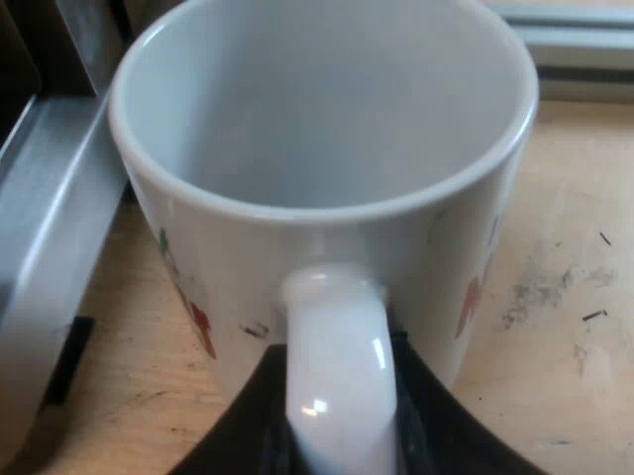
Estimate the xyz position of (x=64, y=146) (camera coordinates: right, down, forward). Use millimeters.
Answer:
(-95, -37, 222)

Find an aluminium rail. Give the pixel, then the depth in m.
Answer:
(575, 40), 0.273 m

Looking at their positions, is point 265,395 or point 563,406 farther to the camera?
point 563,406

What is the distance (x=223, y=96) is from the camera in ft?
0.526

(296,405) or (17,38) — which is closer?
(296,405)

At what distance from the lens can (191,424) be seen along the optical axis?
21.4cm

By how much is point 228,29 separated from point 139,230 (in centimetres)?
13.8

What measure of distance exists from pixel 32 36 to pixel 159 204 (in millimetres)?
142

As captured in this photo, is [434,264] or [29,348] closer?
[434,264]

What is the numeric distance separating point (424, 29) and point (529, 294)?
4.81 inches

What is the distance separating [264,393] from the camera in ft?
0.287

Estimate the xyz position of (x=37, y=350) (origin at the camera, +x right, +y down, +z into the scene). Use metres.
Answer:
(-0.095, 0.034, 0.201)

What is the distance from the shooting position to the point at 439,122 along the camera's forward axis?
0.539 feet

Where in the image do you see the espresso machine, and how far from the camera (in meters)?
(50, 237), 0.205 meters

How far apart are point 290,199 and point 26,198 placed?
0.301 ft

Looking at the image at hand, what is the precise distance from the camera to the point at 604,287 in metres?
0.234

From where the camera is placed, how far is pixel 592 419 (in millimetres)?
206

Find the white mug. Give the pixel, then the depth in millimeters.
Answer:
[327,129], 181 millimeters

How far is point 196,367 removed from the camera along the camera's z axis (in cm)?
22.6

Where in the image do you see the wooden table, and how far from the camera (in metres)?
(565, 297), 0.233 metres

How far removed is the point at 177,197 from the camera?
111 millimetres
